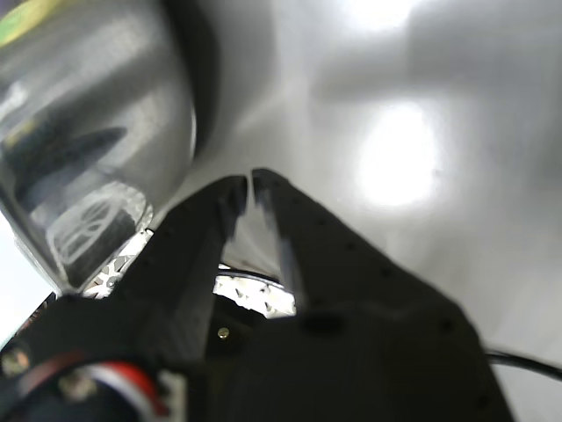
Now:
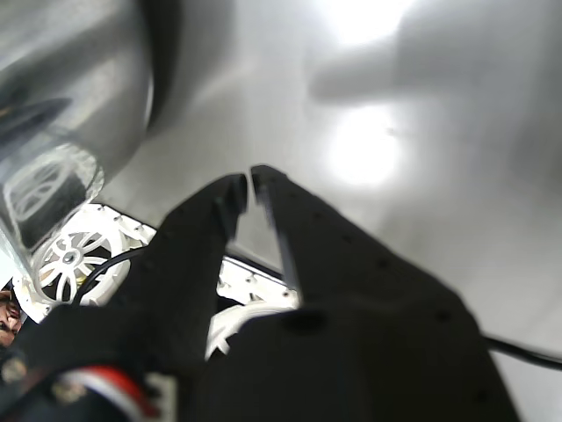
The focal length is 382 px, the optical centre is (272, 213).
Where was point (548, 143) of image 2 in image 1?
out of view
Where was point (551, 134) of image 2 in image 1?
out of view
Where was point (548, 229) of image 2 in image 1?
out of view
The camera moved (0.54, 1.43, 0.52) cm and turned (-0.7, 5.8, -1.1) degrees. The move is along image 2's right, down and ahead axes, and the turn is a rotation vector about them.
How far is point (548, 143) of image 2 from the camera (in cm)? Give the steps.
Same point in image 1: out of view, so can't triangulate
Depth ≈ 9.0 cm
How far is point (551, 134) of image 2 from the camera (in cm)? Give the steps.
Same point in image 1: out of view, so can't triangulate
Depth ≈ 8.8 cm
